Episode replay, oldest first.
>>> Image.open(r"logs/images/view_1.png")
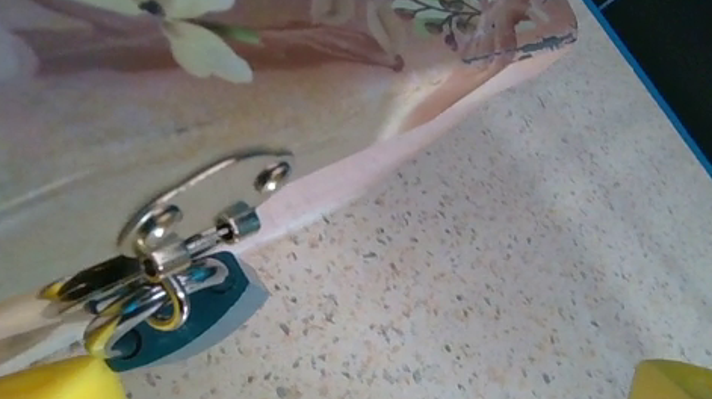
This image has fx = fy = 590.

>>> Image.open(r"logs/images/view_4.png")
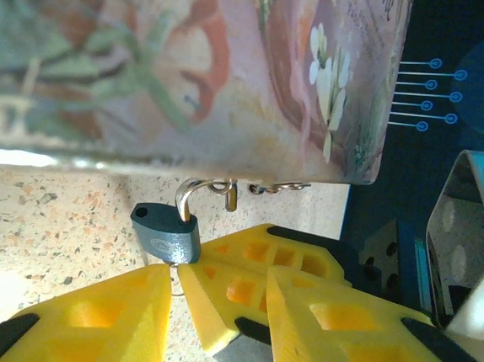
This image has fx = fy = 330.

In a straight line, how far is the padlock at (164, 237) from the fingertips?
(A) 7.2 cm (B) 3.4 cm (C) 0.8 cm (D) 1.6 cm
B
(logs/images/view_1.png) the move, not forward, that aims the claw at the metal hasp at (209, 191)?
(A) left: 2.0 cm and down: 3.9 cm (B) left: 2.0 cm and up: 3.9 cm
B
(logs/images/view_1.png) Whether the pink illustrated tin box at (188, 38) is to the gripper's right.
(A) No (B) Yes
A
